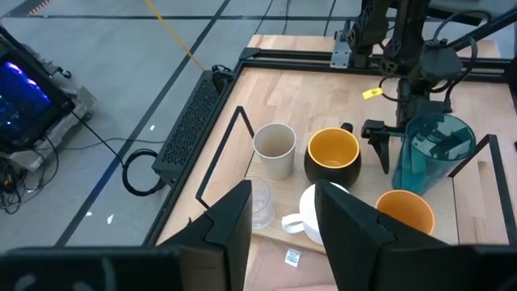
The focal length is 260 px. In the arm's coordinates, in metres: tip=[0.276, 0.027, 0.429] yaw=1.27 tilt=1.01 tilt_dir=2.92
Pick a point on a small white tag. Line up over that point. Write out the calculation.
Small white tag: at (293, 254)
Where the gripper would land: below the image
Offset right in the image ≈ -0.006 m
Offset up in the image ≈ 0.096 m
Image right, in the arm's axes = (cos(yaw), sin(yaw)) = (cos(1.27), sin(1.27)) = (0.296, 0.955)
Image up, in the arm's axes = (-sin(yaw), cos(yaw)) = (-0.955, 0.296)
Move = offset right × image right + offset up × image up = -0.006 × (0.296, 0.955) + 0.096 × (-0.955, 0.296) = (-0.093, 0.023) m
Goal = tip + move = (0.276, 0.027) + (-0.093, 0.023) = (0.183, 0.050) m
Distance to move = √((-0.093)² + 0.023²) = 0.096 m
Lined up before the move (within 0.02 m)? 0.096 ≥ 0.02, so no
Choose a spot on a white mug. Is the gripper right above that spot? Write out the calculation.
White mug: at (275, 136)
Where the gripper would land: below the image
Offset right in the image ≈ -0.022 m
Offset up in the image ≈ 0.285 m
Image right, in the arm's axes = (cos(yaw), sin(yaw)) = (cos(1.27), sin(1.27)) = (0.296, 0.955)
Image up, in the arm's axes = (-sin(yaw), cos(yaw)) = (-0.955, 0.296)
Move = offset right × image right + offset up × image up = -0.022 × (0.296, 0.955) + 0.285 × (-0.955, 0.296) = (-0.279, 0.063) m
Goal = tip + move = (0.276, 0.027) + (-0.279, 0.063) = (-0.003, 0.090) m
Distance to move = √((-0.279)² + 0.063²) = 0.286 m
Lined up (within 0.02 m)? 0.286 ≥ 0.02, so no
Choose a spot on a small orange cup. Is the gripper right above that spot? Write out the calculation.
Small orange cup: at (399, 203)
Where the gripper would land: below the image
Offset right in the image ≈ 0.169 m
Offset up in the image ≈ 0.130 m
Image right, in the arm's axes = (cos(yaw), sin(yaw)) = (cos(1.27), sin(1.27)) = (0.296, 0.955)
Image up, in the arm's axes = (-sin(yaw), cos(yaw)) = (-0.955, 0.296)
Move = offset right × image right + offset up × image up = 0.169 × (0.296, 0.955) + 0.130 × (-0.955, 0.296) = (-0.074, 0.200) m
Goal = tip + move = (0.276, 0.027) + (-0.074, 0.200) = (0.202, 0.227) m
Distance to move = √((-0.074)² + 0.200²) = 0.213 m
Lined up (within 0.02 m)? 0.213 ≥ 0.02, so no
